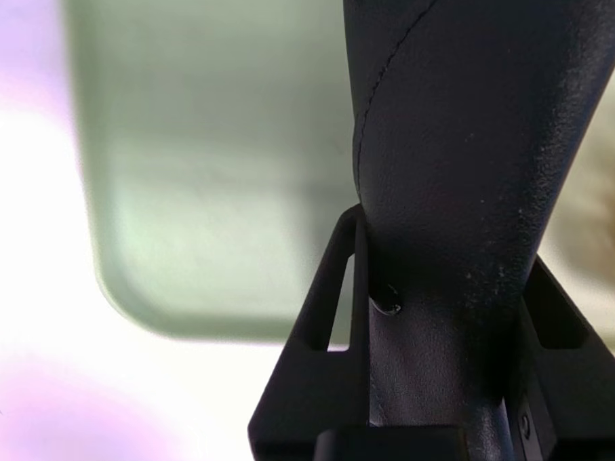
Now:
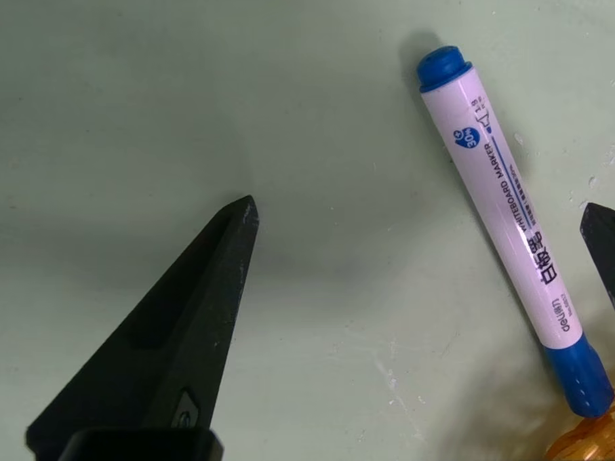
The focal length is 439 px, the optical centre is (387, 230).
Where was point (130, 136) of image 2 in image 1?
out of view
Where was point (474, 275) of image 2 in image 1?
out of view
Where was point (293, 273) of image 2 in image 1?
out of view
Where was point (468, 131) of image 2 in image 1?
out of view
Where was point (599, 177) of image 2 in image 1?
out of view
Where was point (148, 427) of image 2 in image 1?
on the gripper
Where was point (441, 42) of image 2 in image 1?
out of view
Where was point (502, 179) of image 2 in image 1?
out of view
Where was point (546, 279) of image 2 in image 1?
out of view
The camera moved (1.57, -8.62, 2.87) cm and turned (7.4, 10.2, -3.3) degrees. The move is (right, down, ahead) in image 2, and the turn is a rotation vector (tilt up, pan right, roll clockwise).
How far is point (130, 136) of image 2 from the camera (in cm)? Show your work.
In image 1: out of view, so can't triangulate
Depth by eye: about 11.3 cm
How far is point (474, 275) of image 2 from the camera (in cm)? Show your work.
In image 1: out of view, so can't triangulate
Depth by eye: about 15.2 cm
